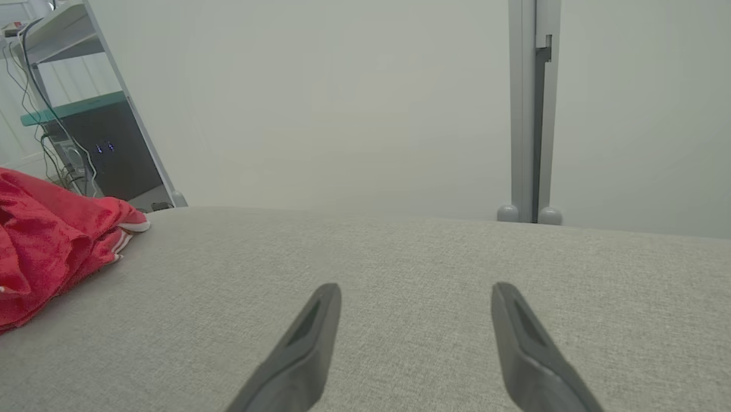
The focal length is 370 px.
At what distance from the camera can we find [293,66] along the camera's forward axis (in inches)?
30.05

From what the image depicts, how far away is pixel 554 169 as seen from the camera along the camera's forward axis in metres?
0.586

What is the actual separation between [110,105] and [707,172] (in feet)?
7.463

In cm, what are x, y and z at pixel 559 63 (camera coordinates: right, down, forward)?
(27.3, -20.1, 52.9)

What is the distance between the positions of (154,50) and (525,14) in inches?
31.29

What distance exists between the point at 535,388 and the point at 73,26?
167.8 centimetres

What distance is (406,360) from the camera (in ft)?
0.637

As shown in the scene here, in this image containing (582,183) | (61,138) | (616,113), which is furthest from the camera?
(61,138)

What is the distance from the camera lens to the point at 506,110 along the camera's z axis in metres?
0.593

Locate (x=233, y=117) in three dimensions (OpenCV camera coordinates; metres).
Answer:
(-0.287, -0.189, 0.900)

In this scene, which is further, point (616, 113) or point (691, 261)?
point (616, 113)

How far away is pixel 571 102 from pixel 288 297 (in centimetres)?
49.2

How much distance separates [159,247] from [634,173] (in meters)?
0.637

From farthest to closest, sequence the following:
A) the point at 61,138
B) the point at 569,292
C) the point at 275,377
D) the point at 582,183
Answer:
the point at 61,138, the point at 582,183, the point at 569,292, the point at 275,377

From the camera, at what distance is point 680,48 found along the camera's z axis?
17.57 inches

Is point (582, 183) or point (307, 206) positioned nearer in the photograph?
point (582, 183)

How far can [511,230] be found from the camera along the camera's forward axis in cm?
32.9

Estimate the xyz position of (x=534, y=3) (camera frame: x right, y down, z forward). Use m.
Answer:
(0.232, -0.276, 0.526)

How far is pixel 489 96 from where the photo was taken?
598 mm

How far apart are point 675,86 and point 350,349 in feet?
1.766

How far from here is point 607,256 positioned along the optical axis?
0.256m

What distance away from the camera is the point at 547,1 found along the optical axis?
511 mm

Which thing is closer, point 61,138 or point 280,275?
point 280,275
